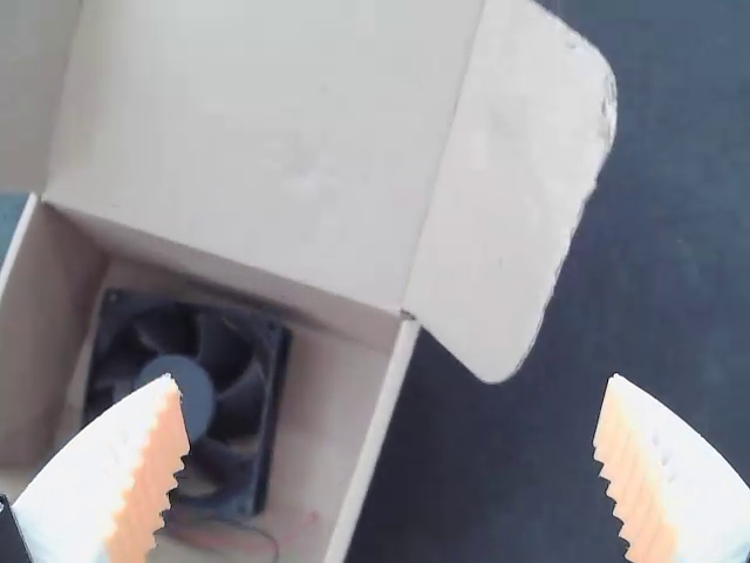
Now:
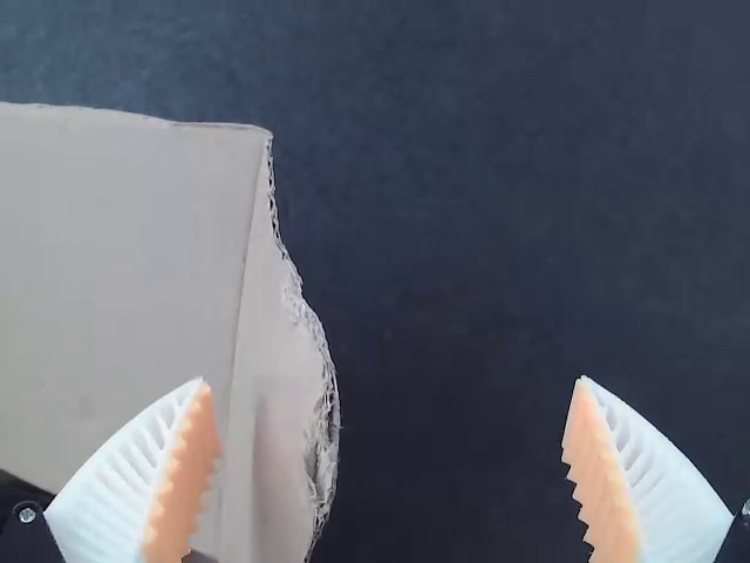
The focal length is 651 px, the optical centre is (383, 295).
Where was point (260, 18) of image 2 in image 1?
out of view
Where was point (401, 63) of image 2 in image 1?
out of view
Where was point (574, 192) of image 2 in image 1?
[651, 110]
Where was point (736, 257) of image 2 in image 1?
out of view
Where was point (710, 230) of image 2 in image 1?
out of view
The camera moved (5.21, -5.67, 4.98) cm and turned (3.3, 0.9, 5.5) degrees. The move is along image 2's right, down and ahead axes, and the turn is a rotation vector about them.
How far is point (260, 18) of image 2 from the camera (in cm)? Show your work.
Match in image 1: out of view, so can't triangulate
Depth by eye ≈ 34.5 cm
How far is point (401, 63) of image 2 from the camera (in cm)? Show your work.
Match in image 1: out of view, so can't triangulate
Depth by eye ≈ 33.3 cm
